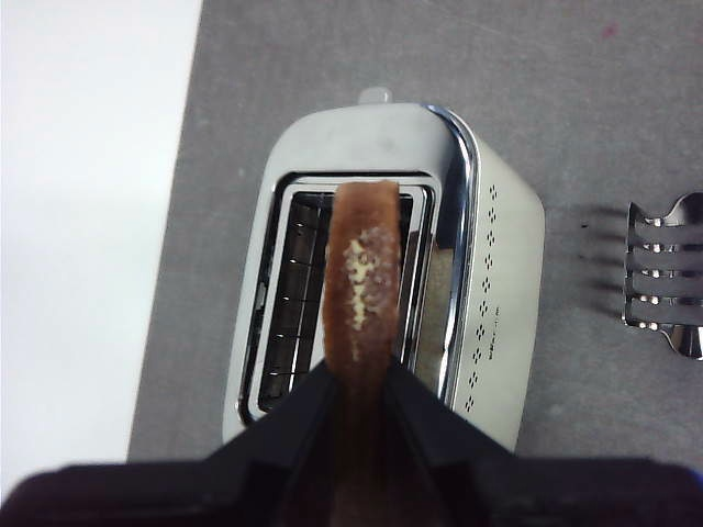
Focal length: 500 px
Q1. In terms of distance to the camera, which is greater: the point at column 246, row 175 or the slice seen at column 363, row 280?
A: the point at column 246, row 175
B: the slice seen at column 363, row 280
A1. A: the point at column 246, row 175

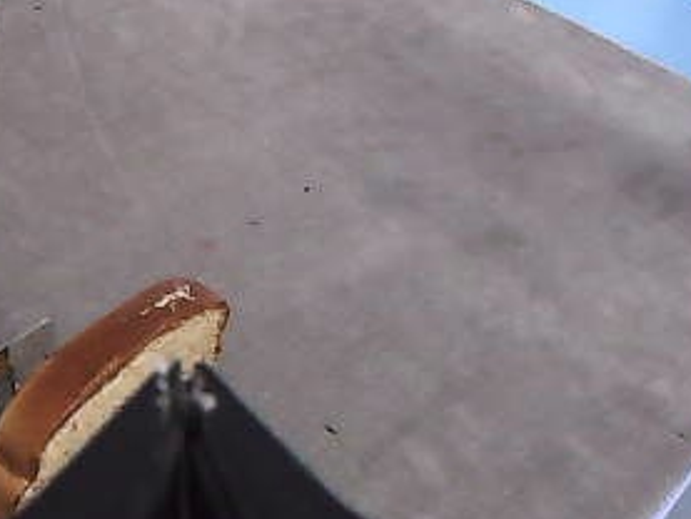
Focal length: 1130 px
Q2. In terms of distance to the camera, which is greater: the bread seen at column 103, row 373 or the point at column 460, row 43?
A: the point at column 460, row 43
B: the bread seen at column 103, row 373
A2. A: the point at column 460, row 43

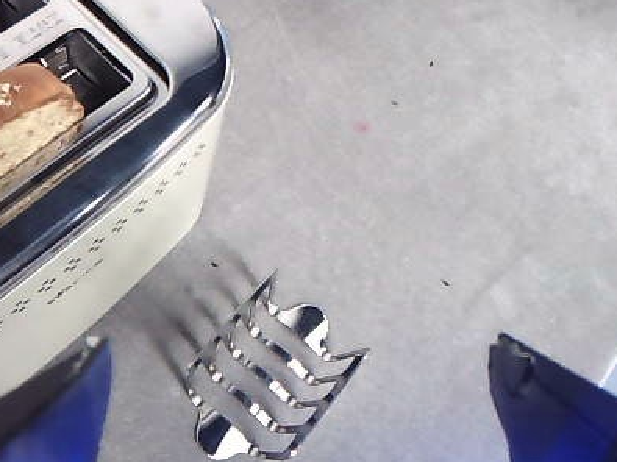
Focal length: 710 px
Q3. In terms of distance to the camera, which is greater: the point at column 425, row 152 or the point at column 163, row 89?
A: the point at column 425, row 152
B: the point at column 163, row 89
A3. A: the point at column 425, row 152

